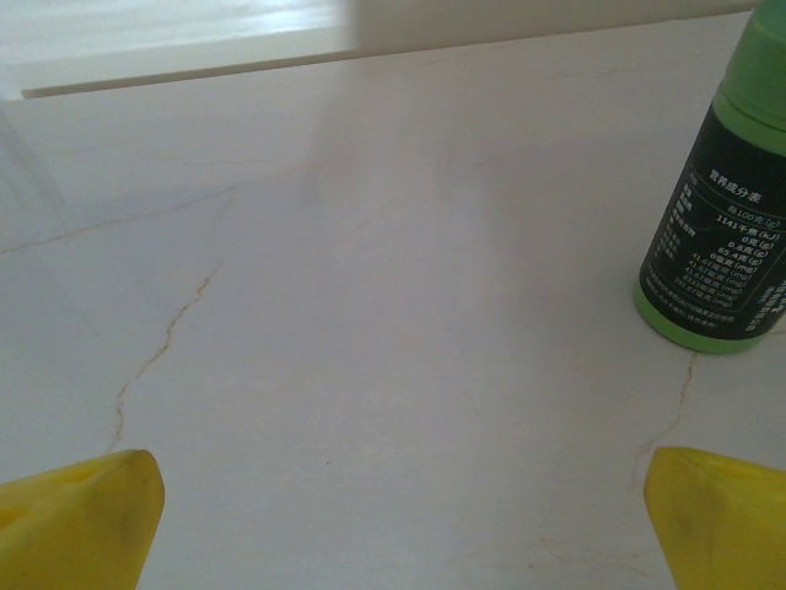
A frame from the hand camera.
The side of the gripper that the green bottle at <719, 209> is on is the right.
The scene depth at the green bottle at <719, 209> is 142 mm.
